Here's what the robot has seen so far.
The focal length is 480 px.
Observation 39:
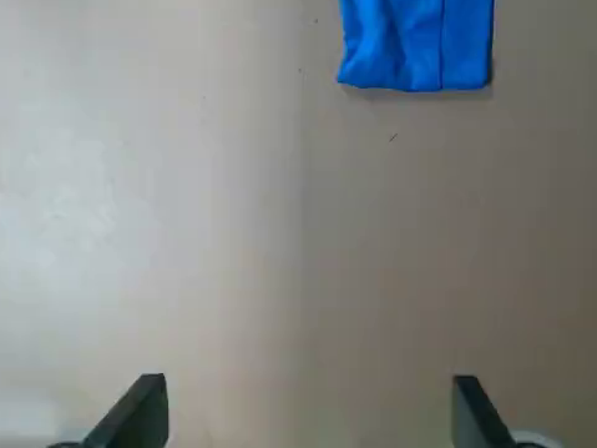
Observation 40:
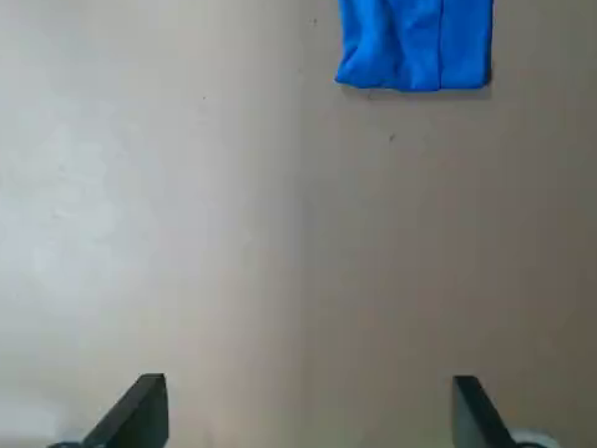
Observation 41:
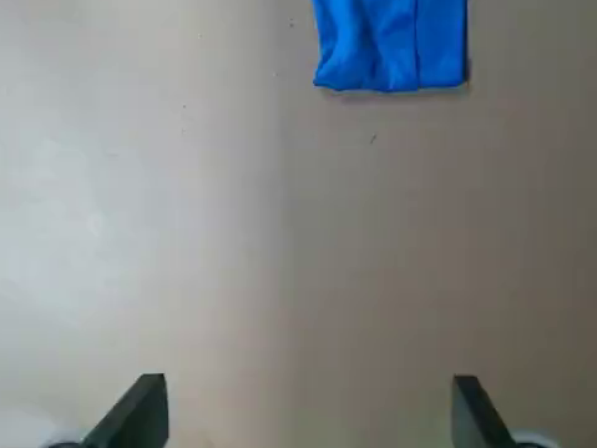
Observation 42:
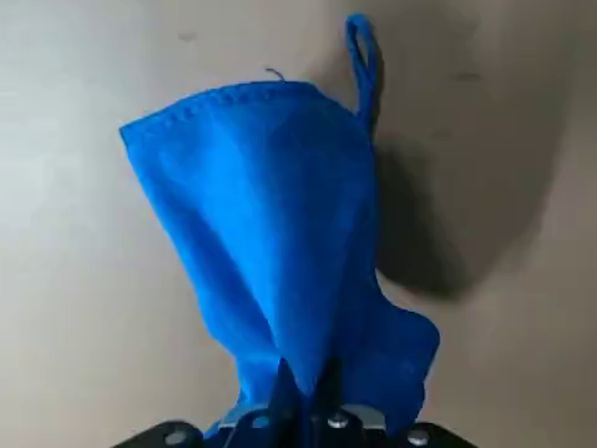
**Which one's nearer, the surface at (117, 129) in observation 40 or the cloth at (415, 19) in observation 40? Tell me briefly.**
I'd say the cloth at (415, 19) in observation 40.

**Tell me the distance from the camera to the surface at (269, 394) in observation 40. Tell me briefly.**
Estimated at 670 mm.

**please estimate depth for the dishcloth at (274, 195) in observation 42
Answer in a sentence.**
The camera is 136 mm from the dishcloth at (274, 195) in observation 42.

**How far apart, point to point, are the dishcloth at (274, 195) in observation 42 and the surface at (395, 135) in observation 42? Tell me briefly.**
It's about 108 mm.

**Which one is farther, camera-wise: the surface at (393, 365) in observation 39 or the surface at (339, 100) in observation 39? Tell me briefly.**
The surface at (393, 365) in observation 39 is further.

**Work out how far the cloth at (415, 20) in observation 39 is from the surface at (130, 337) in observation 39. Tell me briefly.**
About 536 mm apart.

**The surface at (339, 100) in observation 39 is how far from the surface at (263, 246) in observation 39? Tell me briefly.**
They're about 202 mm apart.

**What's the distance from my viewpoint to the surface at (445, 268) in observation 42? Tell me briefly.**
I'd say 264 mm.

